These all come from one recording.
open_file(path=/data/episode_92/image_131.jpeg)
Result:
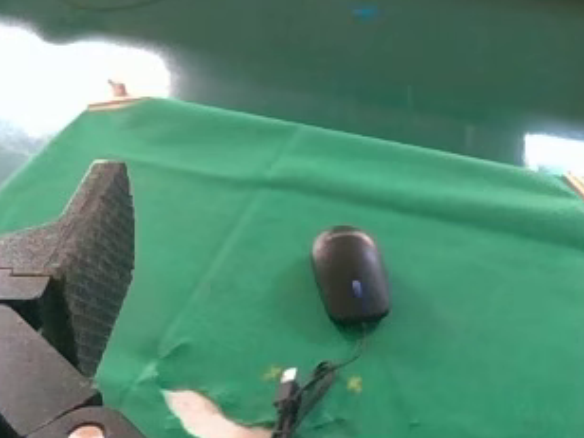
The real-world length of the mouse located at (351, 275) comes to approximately 8.6 cm.
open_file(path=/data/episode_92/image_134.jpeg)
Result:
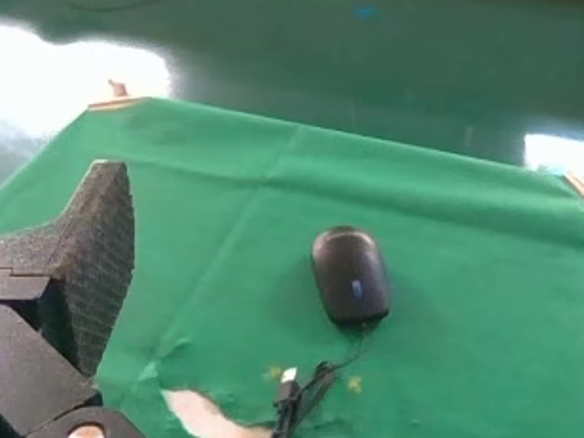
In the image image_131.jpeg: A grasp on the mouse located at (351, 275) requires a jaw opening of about 5.8 cm.
